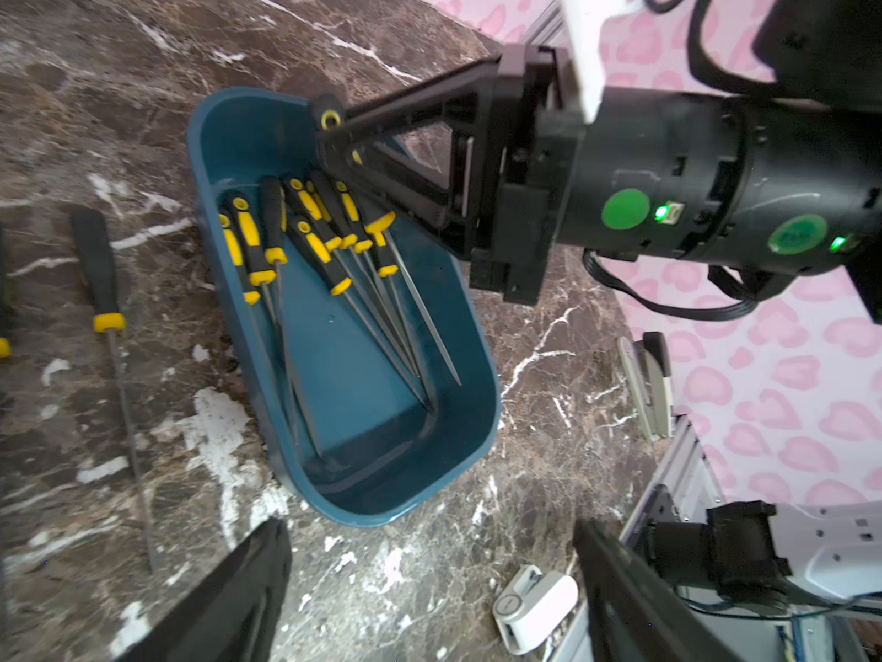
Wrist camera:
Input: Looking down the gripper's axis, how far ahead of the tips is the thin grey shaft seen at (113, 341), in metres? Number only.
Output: 0.107
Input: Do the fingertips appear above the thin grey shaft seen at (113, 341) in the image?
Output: no
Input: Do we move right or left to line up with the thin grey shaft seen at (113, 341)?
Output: left
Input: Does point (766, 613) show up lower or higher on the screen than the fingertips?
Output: lower
